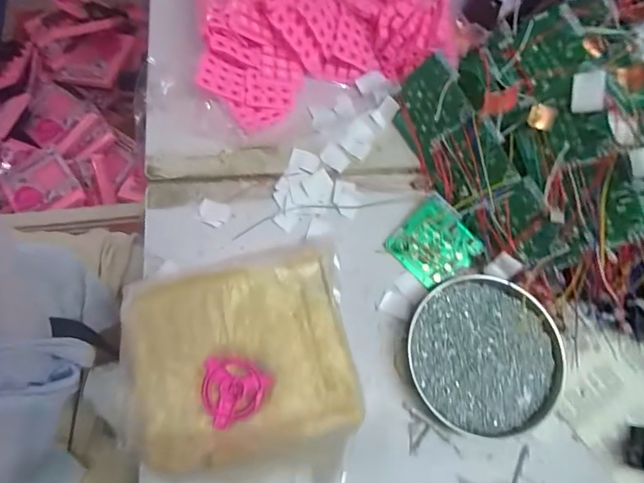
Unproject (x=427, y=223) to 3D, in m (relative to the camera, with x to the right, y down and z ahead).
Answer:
(0.102, -0.017, 0.423)

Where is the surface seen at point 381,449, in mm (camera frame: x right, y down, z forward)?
(51, 181, 369)

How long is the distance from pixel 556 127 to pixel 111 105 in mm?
968

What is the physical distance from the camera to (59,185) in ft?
2.683

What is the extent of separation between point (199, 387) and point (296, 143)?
0.825 ft

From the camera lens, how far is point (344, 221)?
0.428 meters

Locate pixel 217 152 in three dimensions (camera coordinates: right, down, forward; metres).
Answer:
(-0.107, -0.090, 0.424)

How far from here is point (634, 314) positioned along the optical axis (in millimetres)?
404

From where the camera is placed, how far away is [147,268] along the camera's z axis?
1.258 ft

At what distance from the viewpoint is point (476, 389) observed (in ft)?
1.223

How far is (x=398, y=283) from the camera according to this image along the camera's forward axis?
412mm

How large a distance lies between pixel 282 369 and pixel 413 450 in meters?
0.134

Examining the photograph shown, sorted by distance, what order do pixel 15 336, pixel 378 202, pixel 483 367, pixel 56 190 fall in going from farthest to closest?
pixel 56 190
pixel 378 202
pixel 483 367
pixel 15 336

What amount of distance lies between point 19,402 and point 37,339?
0.042 meters

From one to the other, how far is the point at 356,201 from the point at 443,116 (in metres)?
0.117

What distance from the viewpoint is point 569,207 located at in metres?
0.386

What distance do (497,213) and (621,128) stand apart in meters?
0.115

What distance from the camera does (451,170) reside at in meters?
0.429

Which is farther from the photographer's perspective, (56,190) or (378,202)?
(56,190)

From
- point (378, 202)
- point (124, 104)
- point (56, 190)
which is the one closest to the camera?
point (378, 202)

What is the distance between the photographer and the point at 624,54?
40.6 centimetres

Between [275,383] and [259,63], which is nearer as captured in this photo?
[275,383]

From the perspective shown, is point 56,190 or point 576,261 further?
point 56,190
